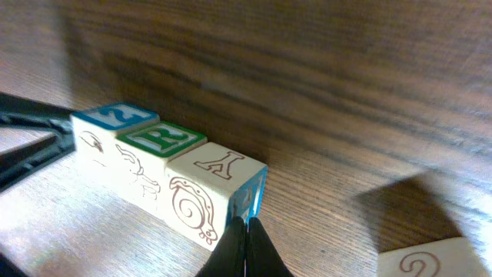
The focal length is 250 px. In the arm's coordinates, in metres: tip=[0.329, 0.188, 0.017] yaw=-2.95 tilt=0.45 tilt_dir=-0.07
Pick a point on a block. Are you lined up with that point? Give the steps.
Block: at (214, 181)
Spot straight below the gripper: (263, 201)
Gap right in the image ≈ -0.011 m
Gap up in the image ≈ 0.019 m
Image right, in the arm's axes = (cos(yaw), sin(yaw)) = (cos(-2.95), sin(-2.95)) = (-0.982, -0.190)
Image up, in the arm's axes = (-sin(yaw), cos(yaw)) = (0.190, -0.982)
Move = gap right × image right + gap up × image up = -0.011 × (-0.982, -0.190) + 0.019 × (0.190, -0.982) = (0.014, -0.017) m
Goal = tip + move = (0.329, 0.188) + (0.014, -0.017) = (0.343, 0.171) m
Length of the move = √(0.014² + (-0.017)²) = 0.022 m
Lined up (within 0.02 m)? 0.022 ≥ 0.02, so no
